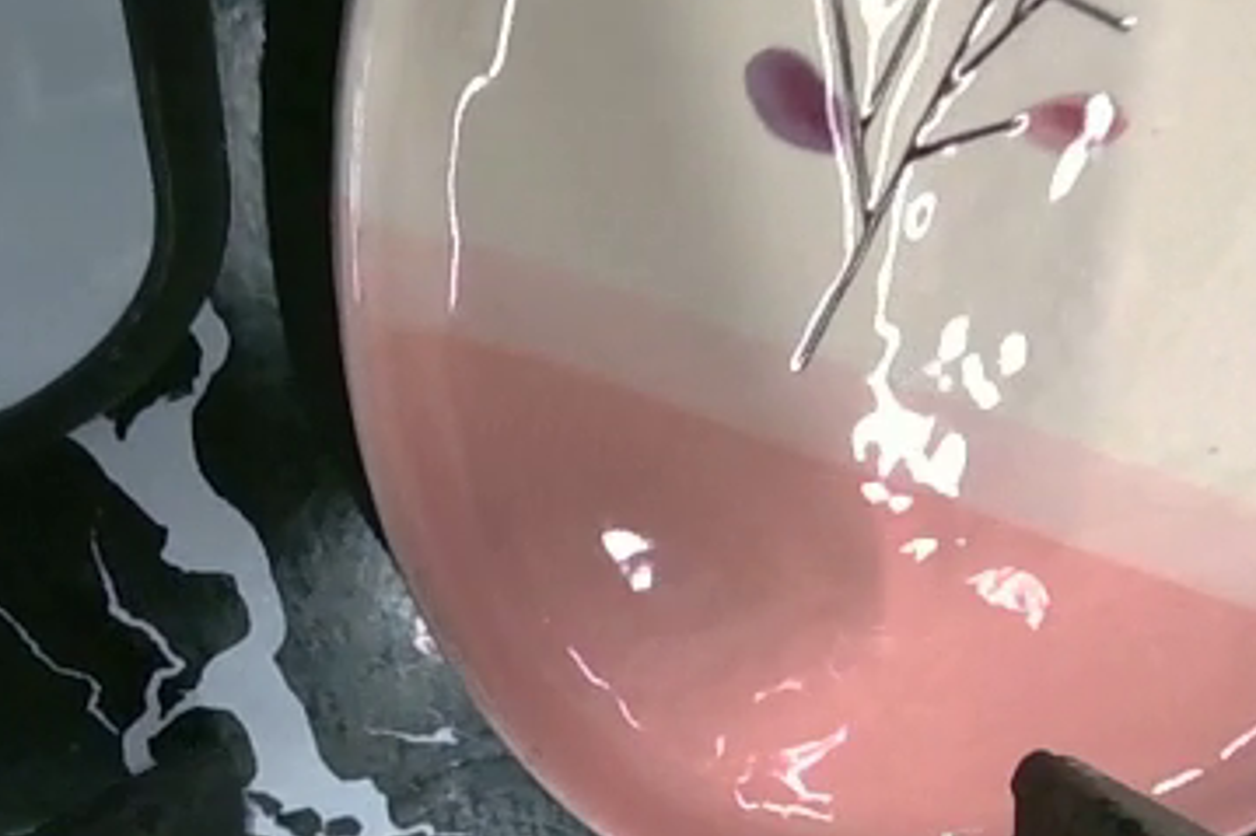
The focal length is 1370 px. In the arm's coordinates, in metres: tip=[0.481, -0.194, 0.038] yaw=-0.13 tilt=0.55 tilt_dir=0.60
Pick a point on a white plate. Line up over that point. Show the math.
White plate: pixel (1243, 379)
Going straight down, the gripper lands at: (598, 739)
Gap right in the picture ≈ 0.090 m
Gap up in the picture ≈ 0.030 m
Picture right, in the arm's axes = (cos(yaw), sin(yaw)) = (cos(-0.13), sin(-0.13)) = (0.992, -0.130)
Picture up, in the arm's axes = (-sin(yaw), cos(yaw)) = (0.130, 0.992)
Move = gap right × picture right + gap up × picture up = 0.090 × (0.992, -0.130) + 0.030 × (0.130, 0.992) = (0.093, 0.018) m
New position = tip + move = (0.481, -0.194) + (0.093, 0.018) = (0.574, -0.176) m
Length of the move = √(0.093² + 0.018²) = 0.095 m
Lined up to begin with (within 0.02 m)? 0.095 ≥ 0.02, so no
